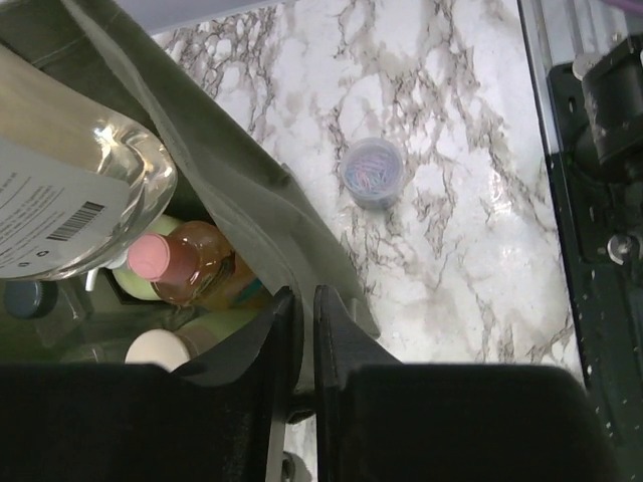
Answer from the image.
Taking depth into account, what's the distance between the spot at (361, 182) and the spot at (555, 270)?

approximately 20.3 centimetres

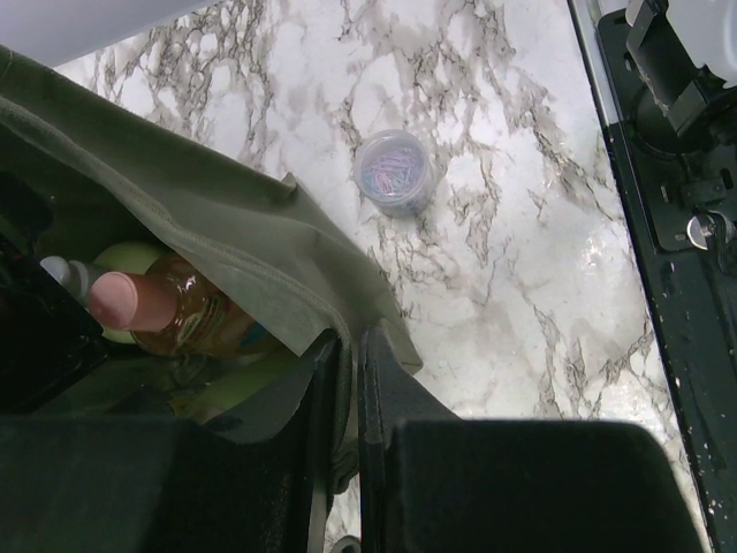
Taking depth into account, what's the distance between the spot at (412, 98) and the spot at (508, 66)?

approximately 8.6 centimetres

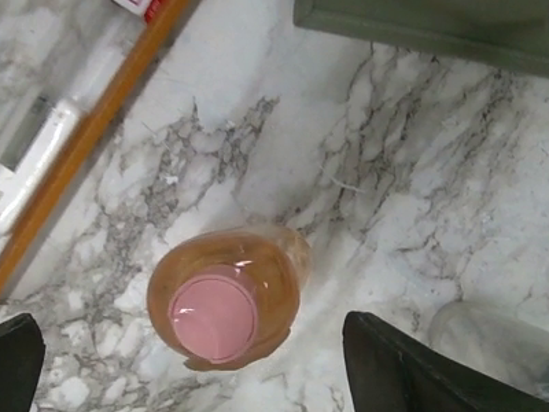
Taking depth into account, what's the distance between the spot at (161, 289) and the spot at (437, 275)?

approximately 23.5 centimetres

